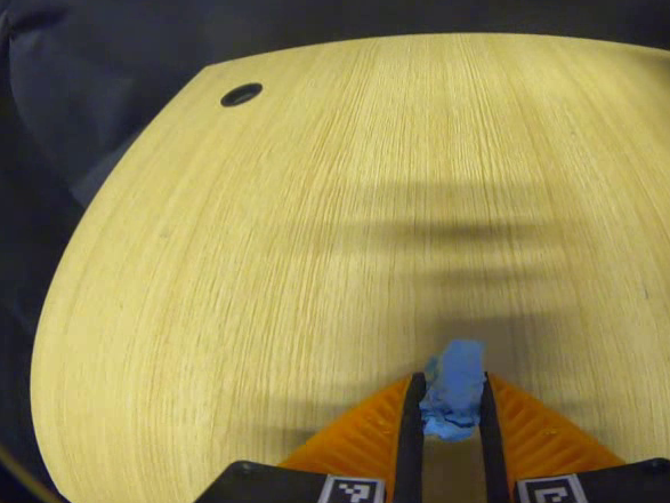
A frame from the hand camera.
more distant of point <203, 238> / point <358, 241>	Point <203, 238>.
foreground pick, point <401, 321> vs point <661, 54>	Point <401, 321>.
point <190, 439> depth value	7 in.
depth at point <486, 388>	5 in.
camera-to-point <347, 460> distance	3 in.
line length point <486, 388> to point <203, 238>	9 in.
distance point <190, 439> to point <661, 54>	27 in.
